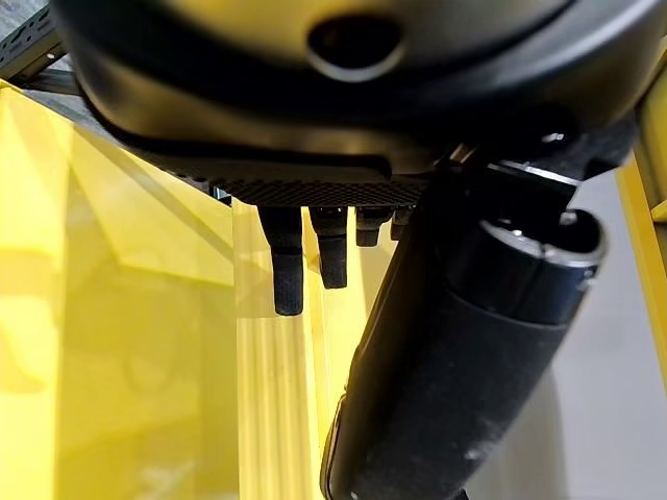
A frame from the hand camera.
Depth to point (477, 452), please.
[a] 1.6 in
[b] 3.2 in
[b] 3.2 in
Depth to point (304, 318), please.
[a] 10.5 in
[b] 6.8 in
[b] 6.8 in
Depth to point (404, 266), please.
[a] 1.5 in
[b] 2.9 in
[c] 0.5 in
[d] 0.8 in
[b] 2.9 in
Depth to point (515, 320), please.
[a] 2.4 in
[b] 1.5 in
[a] 2.4 in
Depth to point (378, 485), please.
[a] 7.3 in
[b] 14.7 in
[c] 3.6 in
[c] 3.6 in
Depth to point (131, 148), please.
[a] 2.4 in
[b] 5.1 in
[a] 2.4 in
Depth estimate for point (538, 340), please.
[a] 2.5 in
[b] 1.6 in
[a] 2.5 in
